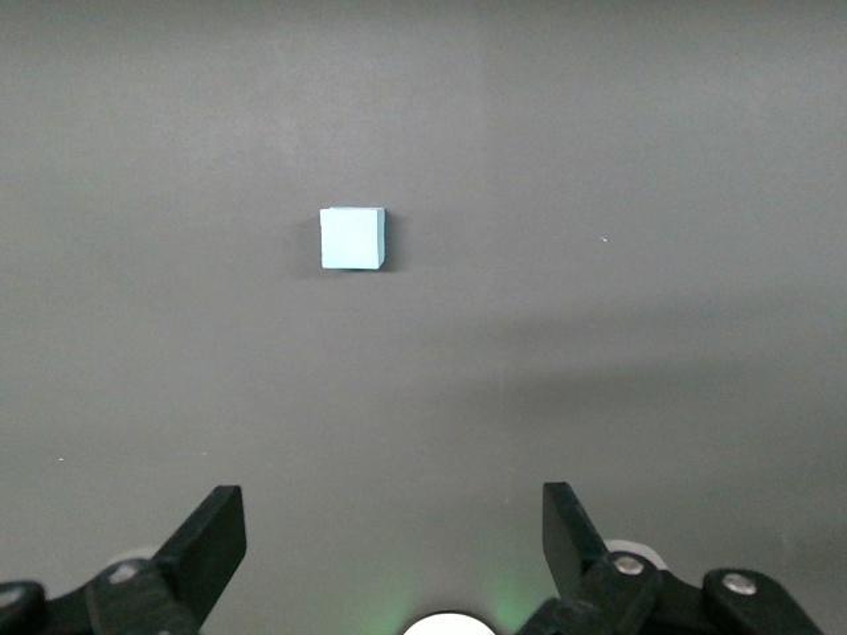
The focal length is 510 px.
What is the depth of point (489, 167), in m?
0.557
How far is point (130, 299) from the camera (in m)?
0.597
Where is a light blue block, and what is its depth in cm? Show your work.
Pixel: (351, 230)
Edges: (322, 238), (384, 238)
Size in the image = 384 - 322 = 62 px
Real size ≈ 6.3 cm
Depth = focal length * real size / size in the image = 510 * 6.3 / 62 = 51.8 cm
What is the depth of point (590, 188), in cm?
56.1
